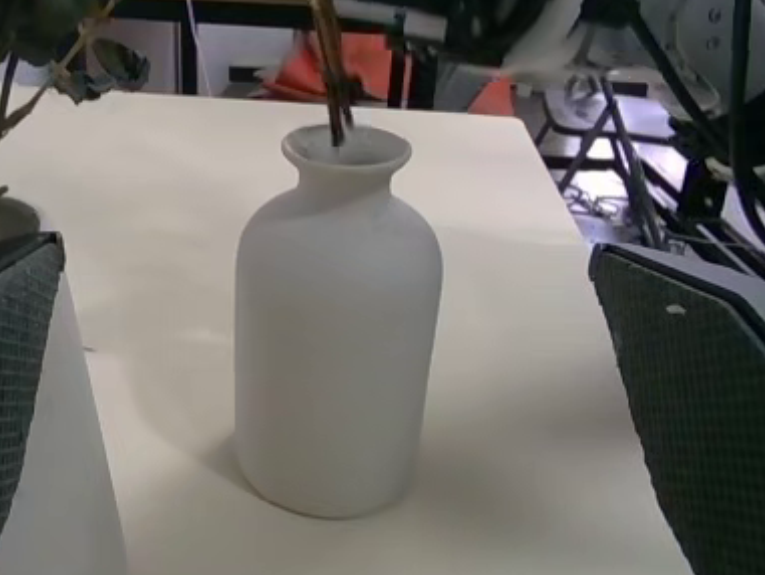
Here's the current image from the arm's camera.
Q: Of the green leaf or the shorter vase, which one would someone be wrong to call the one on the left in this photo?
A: the shorter vase
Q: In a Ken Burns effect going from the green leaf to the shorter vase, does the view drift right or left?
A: right
